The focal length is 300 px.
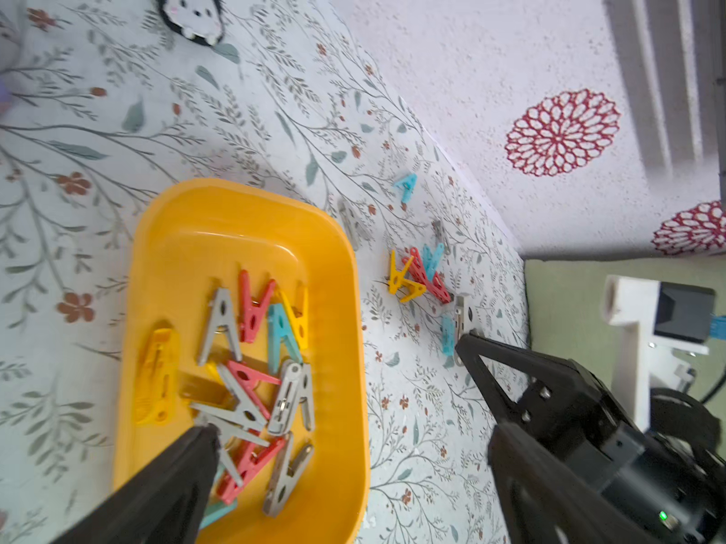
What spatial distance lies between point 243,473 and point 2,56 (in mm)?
301

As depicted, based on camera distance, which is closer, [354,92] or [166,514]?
[166,514]

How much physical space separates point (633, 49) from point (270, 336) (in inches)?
23.55

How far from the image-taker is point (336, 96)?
15.80 inches

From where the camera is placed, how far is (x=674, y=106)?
0.47 m

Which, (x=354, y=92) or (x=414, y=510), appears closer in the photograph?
(x=414, y=510)

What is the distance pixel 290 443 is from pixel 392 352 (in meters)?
0.17

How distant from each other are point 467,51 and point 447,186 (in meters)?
0.20

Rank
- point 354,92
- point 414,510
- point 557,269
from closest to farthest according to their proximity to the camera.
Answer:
point 414,510 < point 354,92 < point 557,269

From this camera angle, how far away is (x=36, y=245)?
0.598 ft

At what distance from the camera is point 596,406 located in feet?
0.60

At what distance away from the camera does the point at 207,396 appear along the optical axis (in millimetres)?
225

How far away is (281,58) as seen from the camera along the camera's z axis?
0.35 m

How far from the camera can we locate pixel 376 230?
407 mm

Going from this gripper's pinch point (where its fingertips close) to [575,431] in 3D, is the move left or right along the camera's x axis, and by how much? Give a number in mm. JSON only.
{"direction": "right", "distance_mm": 128}

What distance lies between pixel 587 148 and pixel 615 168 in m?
0.08

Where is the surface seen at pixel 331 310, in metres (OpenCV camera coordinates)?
(-0.029, 0.033, 0.280)

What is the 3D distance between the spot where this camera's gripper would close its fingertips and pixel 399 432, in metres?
0.31

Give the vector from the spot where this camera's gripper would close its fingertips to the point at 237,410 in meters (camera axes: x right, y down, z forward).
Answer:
(-0.088, 0.042, 0.120)

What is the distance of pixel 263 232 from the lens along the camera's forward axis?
26.8cm

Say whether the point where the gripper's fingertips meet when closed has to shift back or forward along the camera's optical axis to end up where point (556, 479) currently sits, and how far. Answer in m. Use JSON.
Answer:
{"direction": "back", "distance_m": 0.023}

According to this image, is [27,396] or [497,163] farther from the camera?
[497,163]

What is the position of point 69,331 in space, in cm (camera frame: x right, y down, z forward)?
(-18.1, 3.4, 18.6)

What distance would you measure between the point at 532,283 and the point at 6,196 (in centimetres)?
86.1

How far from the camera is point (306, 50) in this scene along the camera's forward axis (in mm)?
381

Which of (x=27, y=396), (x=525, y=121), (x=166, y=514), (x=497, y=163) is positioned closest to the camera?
(x=166, y=514)

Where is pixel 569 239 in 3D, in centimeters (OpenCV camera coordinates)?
(50.7, -7.6, 75.1)
